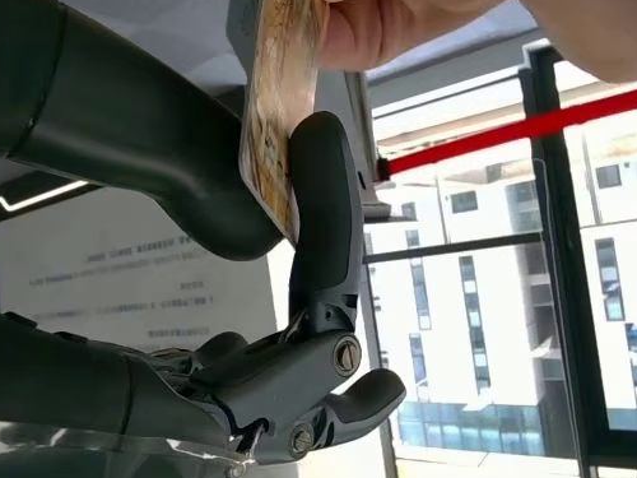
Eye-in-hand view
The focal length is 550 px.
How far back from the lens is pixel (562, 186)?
Roughly 344 centimetres.
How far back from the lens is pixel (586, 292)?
Roughly 336 centimetres.
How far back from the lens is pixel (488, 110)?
Roughly 373 centimetres.
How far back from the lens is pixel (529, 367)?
Roughly 359 centimetres.
